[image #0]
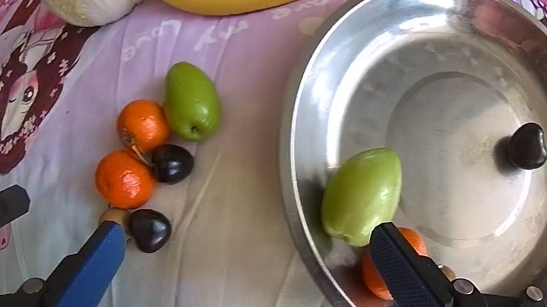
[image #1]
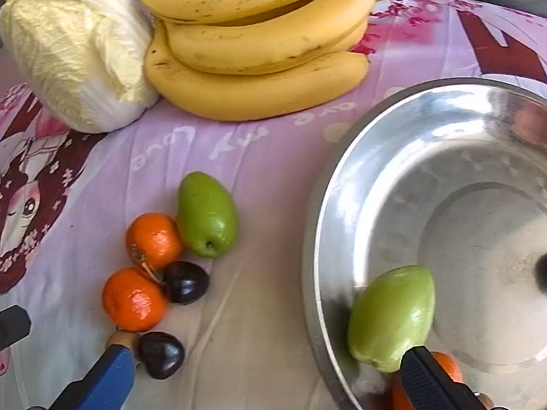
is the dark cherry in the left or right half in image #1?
left
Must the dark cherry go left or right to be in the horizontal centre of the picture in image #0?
right
